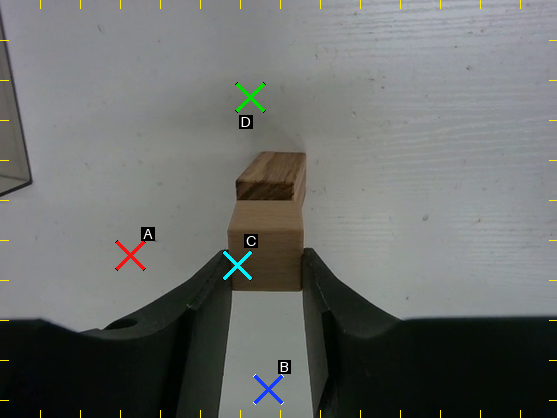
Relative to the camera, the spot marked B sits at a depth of 31.2 centimeters.
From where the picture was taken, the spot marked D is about 21.0 centimeters away.
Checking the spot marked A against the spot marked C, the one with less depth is the spot marked C.
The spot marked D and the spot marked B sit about 25.4 centimeters from each other.
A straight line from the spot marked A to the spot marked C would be 17.1 centimeters long.
